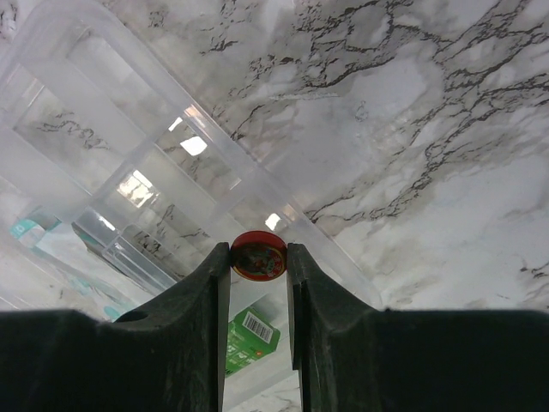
How far into the scene is point 95,107, counting from the camera?
Answer: Roughly 15.9 centimetres from the viewpoint.
Depth of point 528,269 minus depth of point 250,33?
Answer: That's about 4.5 centimetres.
Checking: how far is point 107,96 from point 73,171?
Answer: approx 4.6 centimetres
